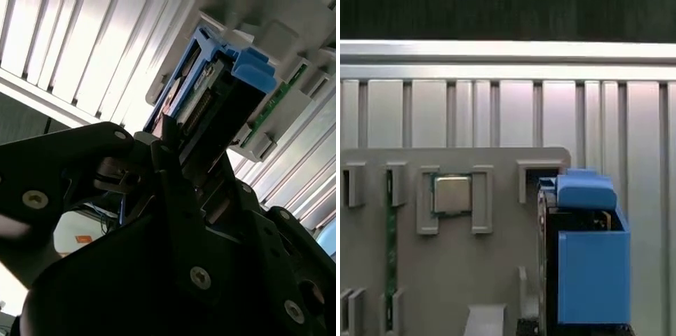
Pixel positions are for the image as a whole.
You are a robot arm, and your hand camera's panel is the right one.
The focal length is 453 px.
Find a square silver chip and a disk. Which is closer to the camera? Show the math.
Square silver chip: pixel (453, 196), depth ≈ 39.2 cm
Disk: pixel (589, 265), depth ≈ 12.3 cm
Compare the depths: 12.3 < 39.2
Closer: disk
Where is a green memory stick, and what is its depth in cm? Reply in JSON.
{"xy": [393, 229], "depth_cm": 38.7}
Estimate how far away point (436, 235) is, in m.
0.398
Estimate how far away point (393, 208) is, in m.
0.385
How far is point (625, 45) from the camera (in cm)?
42.7
